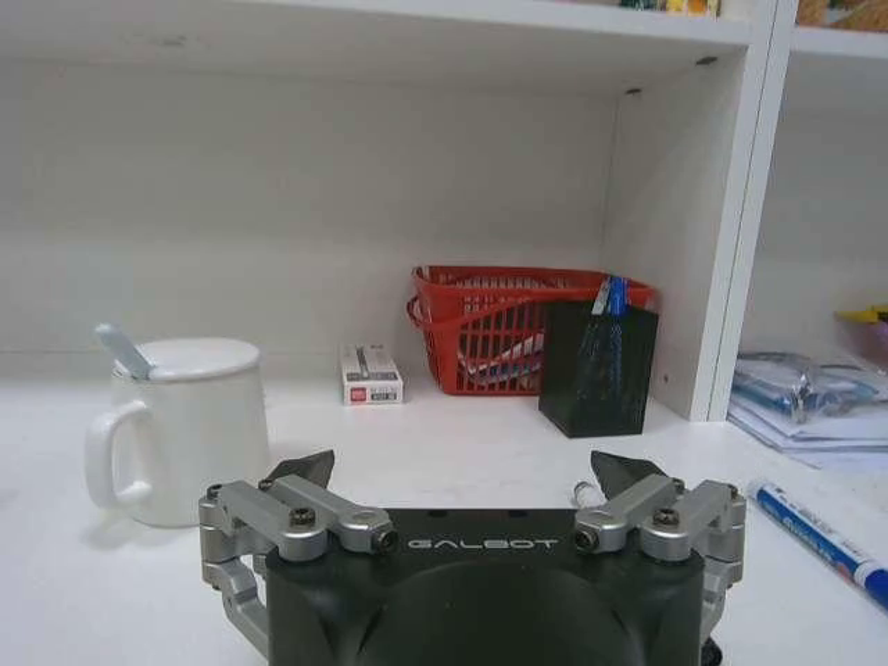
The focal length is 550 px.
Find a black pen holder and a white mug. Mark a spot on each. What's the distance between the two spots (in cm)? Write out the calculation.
Black pen holder: at (600, 357), depth ≈ 45.6 cm
White mug: at (183, 430), depth ≈ 30.4 cm
Offset in the image plane ≈ 28.1 cm
Depth offset = 45.6 - 30.4 = 15.2 cm
Straight-line distance = √(offset in the image plane² + depth offset²) = √(28.1² + 15.2²) = 31.9 cm
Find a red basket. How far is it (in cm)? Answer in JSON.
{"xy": [479, 315], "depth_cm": 51.4}
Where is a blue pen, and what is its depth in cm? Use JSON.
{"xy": [849, 561], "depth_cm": 29.4}
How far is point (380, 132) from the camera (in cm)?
63.7
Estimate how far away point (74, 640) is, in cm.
23.3
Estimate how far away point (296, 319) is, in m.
0.68
